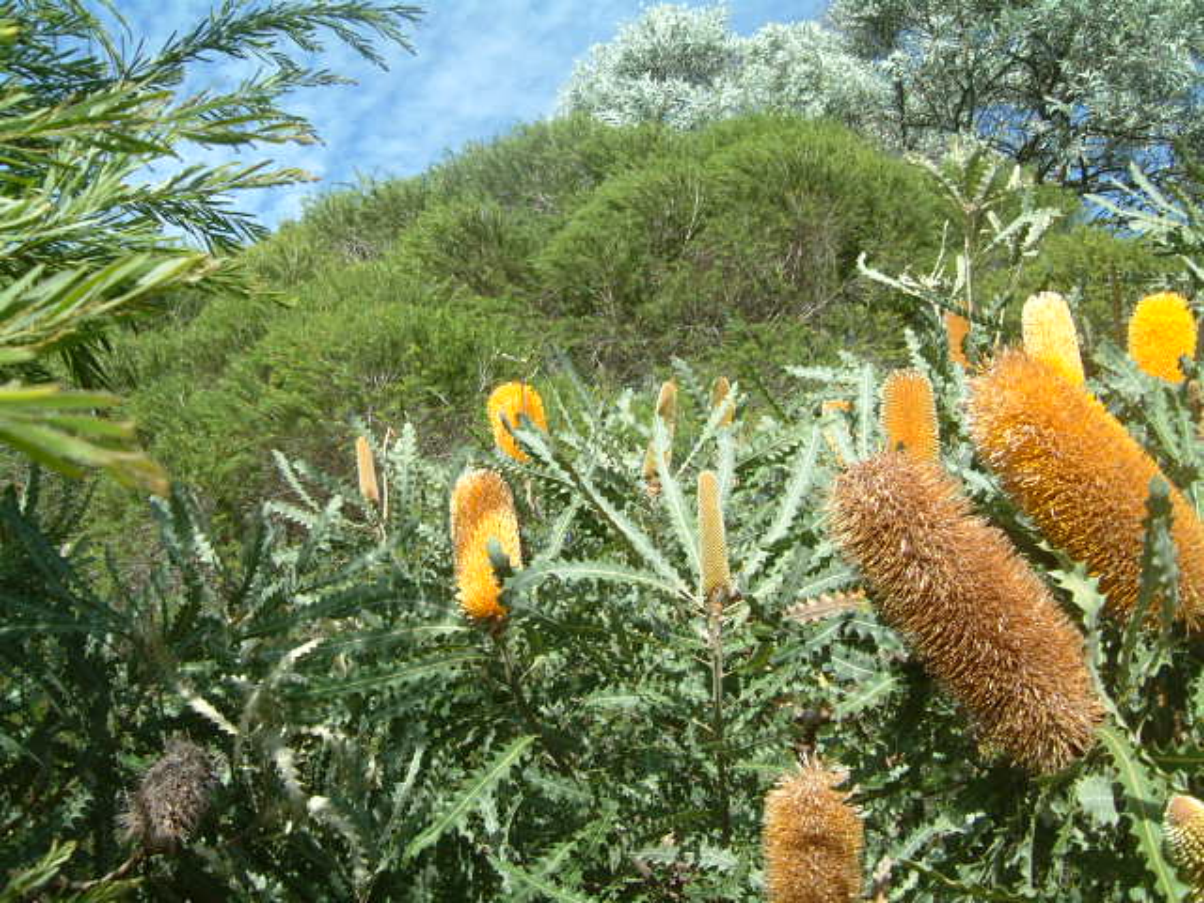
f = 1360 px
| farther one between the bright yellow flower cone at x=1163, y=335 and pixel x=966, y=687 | The bright yellow flower cone at x=1163, y=335 |
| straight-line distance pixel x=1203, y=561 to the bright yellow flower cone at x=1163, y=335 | 46 cm |
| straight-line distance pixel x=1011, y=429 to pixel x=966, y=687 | 23 cm |
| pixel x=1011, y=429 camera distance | 120 cm |
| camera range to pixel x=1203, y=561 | 119 cm |
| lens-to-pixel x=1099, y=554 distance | 121 cm |
